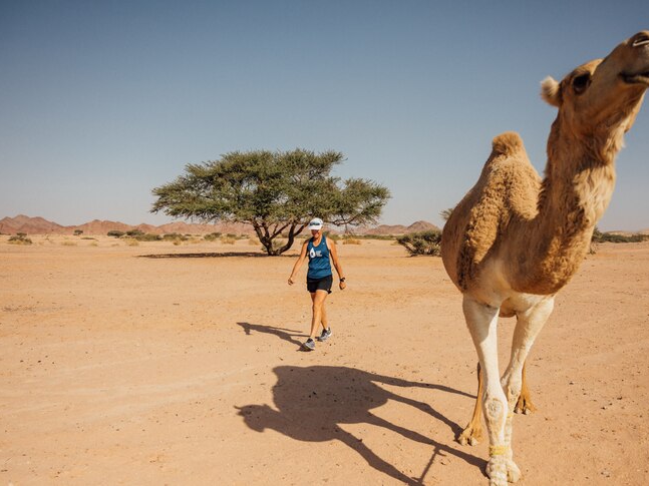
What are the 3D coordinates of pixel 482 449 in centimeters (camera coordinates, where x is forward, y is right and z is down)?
(404, 154, 200)

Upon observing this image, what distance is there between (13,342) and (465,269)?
321 inches

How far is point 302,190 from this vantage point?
3125 cm

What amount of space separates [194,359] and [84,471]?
313 cm

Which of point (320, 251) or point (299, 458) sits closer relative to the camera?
point (299, 458)

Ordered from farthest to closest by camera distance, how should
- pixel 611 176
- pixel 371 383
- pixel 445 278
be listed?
pixel 445 278
pixel 371 383
pixel 611 176

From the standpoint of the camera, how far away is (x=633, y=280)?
13.7m

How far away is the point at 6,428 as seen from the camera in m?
4.78

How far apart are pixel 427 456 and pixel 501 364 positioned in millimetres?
2939

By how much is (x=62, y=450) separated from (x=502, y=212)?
14.9 ft

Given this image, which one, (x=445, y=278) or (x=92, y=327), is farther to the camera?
(x=445, y=278)

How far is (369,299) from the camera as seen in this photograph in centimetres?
1234

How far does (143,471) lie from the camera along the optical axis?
390 centimetres

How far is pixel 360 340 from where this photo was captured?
798cm

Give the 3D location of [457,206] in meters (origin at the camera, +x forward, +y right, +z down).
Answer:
(4.40, 1.41, -0.38)

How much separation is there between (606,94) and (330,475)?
11.5 feet

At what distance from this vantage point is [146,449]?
14.1ft

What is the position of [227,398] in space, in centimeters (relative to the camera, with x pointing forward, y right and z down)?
(548, -119, 193)

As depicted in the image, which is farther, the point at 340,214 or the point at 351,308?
the point at 340,214

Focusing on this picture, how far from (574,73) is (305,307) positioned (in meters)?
9.89

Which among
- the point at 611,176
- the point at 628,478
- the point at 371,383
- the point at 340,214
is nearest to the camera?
the point at 611,176

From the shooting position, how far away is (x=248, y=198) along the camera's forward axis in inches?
1212

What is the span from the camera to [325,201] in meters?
30.5
